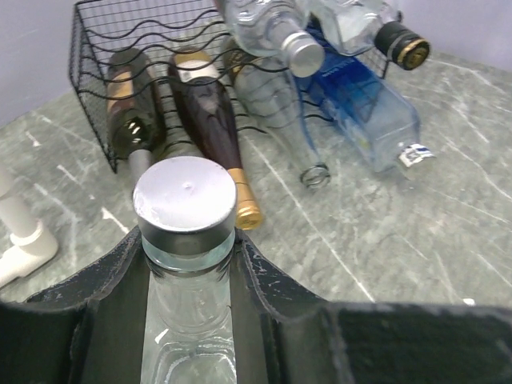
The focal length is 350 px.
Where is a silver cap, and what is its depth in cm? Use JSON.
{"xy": [186, 190], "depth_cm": 10.9}
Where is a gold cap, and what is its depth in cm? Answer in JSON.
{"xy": [250, 216], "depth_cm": 32.9}
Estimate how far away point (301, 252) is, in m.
0.364
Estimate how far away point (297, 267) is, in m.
0.354
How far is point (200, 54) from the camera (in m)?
0.499
